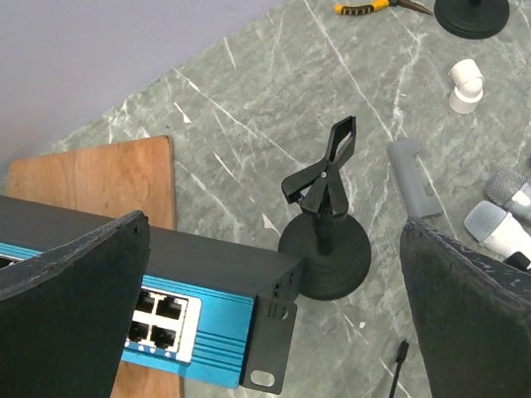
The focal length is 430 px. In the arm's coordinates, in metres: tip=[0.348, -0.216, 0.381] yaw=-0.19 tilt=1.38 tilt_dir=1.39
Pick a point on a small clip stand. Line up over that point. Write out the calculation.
Small clip stand: pixel (330, 248)
Spot straight below the gripper: (305, 343)
Gap right in the image ≈ 0.028 m
Gap up in the image ≈ 0.096 m
Image right, in the arm's axes = (cos(yaw), sin(yaw)) = (cos(-0.19), sin(-0.19)) = (0.982, -0.189)
Image up, in the arm's axes = (-sin(yaw), cos(yaw)) = (0.189, 0.982)
Move = gap right × image right + gap up × image up = 0.028 × (0.982, -0.189) + 0.096 × (0.189, 0.982) = (0.046, 0.089) m
Target = tip + move = (0.348, -0.216) + (0.046, 0.089) = (0.394, -0.127) m
Length of the move = √(0.046² + 0.089²) = 0.100 m
Lined up to begin with (within 0.02 m)? 0.100 ≥ 0.02, so no
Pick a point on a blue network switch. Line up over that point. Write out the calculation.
Blue network switch: pixel (170, 318)
Spot straight below the gripper: (305, 343)
Gap right in the image ≈ -0.057 m
Gap up in the image ≈ -0.021 m, ignoring height (the point only appears above the landing spot because of the viewpoint)
Image right, in the arm's axes = (cos(yaw), sin(yaw)) = (cos(-0.19), sin(-0.19)) = (0.982, -0.189)
Image up, in the arm's axes = (-sin(yaw), cos(yaw)) = (0.189, 0.982)
Move = gap right × image right + gap up × image up = -0.057 × (0.982, -0.189) + (-0.021) × (0.189, 0.982) = (-0.060, -0.010) m
Target = tip + move = (0.348, -0.216) + (-0.060, -0.010) = (0.288, -0.226) m
Length of the move = √((-0.060)² + (-0.010)²) = 0.061 m
Lined up to begin with (within 0.02 m)? 0.061 ≥ 0.02, so no
